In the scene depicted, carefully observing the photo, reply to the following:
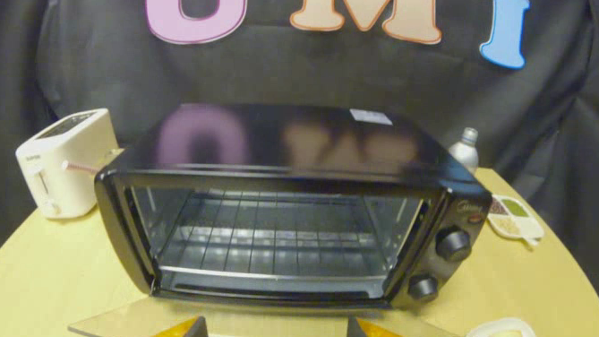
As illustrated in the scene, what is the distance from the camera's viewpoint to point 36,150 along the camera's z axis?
0.33 m

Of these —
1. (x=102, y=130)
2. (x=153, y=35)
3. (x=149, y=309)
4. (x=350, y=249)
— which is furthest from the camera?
(x=153, y=35)

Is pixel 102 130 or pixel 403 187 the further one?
pixel 102 130

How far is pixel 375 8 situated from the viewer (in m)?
0.57

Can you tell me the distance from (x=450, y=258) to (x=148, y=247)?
28.9 cm

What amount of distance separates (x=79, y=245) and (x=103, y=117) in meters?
0.28

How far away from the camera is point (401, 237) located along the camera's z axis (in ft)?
0.89

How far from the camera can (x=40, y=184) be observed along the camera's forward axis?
0.35 m

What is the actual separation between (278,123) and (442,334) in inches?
13.86

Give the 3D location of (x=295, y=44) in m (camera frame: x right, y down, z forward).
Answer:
(-0.005, -0.336, 0.632)

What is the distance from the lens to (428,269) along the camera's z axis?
10.17 inches

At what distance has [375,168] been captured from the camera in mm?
240

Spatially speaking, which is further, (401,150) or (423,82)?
(423,82)

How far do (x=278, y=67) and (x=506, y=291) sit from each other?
691 mm

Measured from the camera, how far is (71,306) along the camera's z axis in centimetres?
25.3

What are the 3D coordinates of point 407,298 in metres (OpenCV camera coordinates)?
(0.124, 0.162, 0.281)

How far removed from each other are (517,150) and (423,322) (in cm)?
80.6

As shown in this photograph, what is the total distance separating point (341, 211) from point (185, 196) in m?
0.23

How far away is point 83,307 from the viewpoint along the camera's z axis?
0.841 feet

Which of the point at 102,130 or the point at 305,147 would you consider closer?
the point at 305,147

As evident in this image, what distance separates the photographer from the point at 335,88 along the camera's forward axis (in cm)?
69.5

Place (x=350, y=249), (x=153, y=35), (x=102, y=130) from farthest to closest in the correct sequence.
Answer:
(x=153, y=35), (x=102, y=130), (x=350, y=249)

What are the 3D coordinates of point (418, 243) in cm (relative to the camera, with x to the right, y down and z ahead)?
(11.2, 7.6, 24.8)
